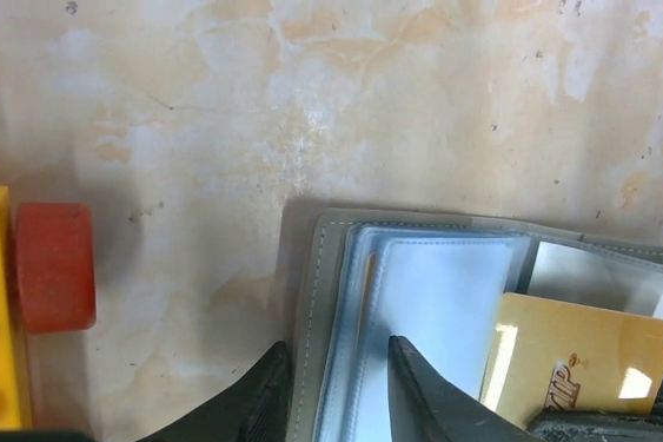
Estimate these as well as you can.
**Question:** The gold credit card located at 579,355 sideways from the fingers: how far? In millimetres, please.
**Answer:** right: 77 mm

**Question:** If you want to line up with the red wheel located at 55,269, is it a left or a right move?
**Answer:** left

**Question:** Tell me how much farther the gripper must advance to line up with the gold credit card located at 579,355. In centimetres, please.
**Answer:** 0.6 cm

